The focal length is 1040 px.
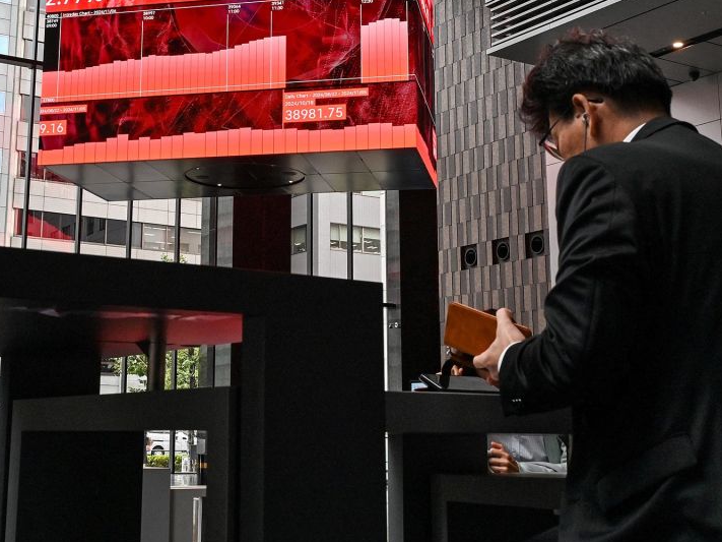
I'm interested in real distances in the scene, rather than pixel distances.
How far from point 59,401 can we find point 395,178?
732cm

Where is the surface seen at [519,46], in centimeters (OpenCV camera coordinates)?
(137, -195, 890)

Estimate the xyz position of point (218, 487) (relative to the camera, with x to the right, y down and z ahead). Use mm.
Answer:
(-140, 212, 1033)

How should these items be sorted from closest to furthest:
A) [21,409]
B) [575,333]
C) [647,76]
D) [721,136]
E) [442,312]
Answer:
[575,333]
[647,76]
[21,409]
[721,136]
[442,312]

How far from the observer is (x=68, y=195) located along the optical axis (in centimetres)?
1348

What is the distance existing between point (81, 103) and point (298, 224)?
6810 mm

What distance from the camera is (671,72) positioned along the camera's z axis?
930cm

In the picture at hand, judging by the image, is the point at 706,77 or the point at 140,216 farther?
the point at 140,216

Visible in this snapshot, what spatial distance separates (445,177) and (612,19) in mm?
7522

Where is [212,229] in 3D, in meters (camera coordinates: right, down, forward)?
(-1.93, -0.54, 13.47)

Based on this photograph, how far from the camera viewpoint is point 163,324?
1.27 meters

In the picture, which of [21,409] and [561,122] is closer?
[561,122]

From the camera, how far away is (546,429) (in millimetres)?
1622

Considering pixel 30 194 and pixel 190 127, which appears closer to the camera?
pixel 190 127

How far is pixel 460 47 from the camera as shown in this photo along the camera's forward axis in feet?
50.7

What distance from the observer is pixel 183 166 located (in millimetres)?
8251

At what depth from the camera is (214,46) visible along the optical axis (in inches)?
318

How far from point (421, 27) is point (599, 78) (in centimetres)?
702

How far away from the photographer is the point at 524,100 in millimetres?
1498

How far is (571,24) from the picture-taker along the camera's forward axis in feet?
27.0

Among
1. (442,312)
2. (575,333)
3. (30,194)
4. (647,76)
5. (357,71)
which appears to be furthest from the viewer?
(442,312)

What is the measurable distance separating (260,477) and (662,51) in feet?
28.1

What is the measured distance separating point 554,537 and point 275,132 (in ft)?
22.2
